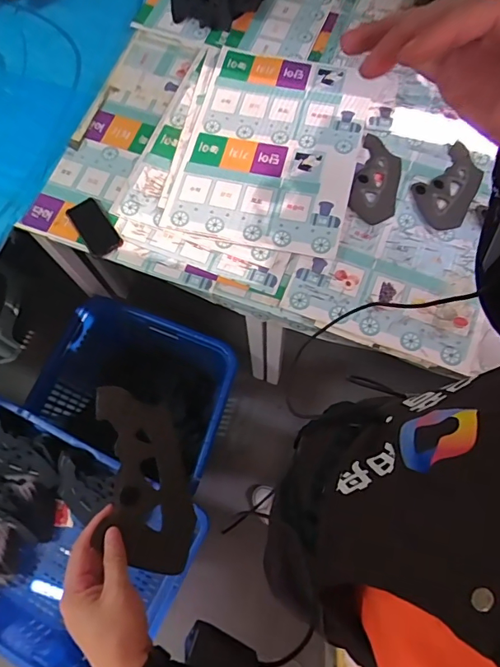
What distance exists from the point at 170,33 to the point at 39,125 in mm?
450

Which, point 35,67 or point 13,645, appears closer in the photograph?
point 13,645

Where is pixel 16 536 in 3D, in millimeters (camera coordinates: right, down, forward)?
(-566, 491, 1117)

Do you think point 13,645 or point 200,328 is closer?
point 13,645

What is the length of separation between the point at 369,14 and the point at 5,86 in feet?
3.430

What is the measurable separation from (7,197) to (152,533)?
0.876m

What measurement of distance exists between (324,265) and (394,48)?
0.747 m

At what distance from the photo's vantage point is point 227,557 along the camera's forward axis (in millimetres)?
1557

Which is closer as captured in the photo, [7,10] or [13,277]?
[7,10]

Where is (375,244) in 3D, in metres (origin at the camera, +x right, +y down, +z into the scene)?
(0.276, -0.197, 1.015)

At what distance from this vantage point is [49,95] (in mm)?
1168

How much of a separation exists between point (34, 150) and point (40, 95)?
174 mm

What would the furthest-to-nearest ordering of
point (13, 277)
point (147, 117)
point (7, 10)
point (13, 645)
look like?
1. point (13, 277)
2. point (7, 10)
3. point (147, 117)
4. point (13, 645)

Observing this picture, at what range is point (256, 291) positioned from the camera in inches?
38.23

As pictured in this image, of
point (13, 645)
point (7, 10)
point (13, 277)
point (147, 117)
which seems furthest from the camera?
point (13, 277)

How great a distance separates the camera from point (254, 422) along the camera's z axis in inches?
65.26

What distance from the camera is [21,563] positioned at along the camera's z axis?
112.7cm

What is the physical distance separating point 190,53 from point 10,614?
1463 mm

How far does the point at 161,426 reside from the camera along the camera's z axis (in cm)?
53.8

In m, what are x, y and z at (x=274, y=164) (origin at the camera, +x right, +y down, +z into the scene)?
(0.058, -0.396, 1.081)

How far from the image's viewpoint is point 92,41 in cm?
126.3

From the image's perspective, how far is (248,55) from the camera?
1240 millimetres

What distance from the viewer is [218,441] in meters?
1.633
